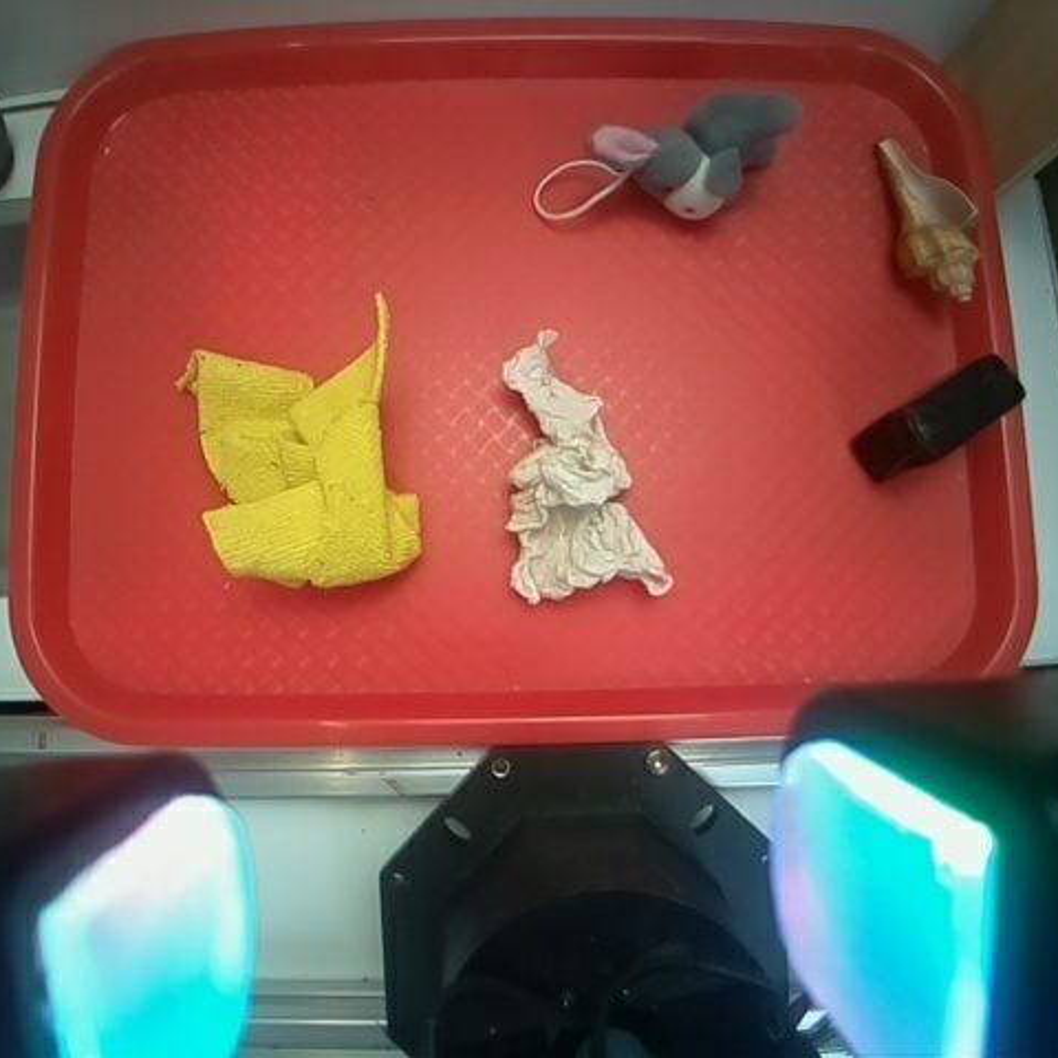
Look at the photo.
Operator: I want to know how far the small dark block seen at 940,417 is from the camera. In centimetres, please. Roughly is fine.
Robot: About 26 centimetres.
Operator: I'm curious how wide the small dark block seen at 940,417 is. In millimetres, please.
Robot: About 24 millimetres.
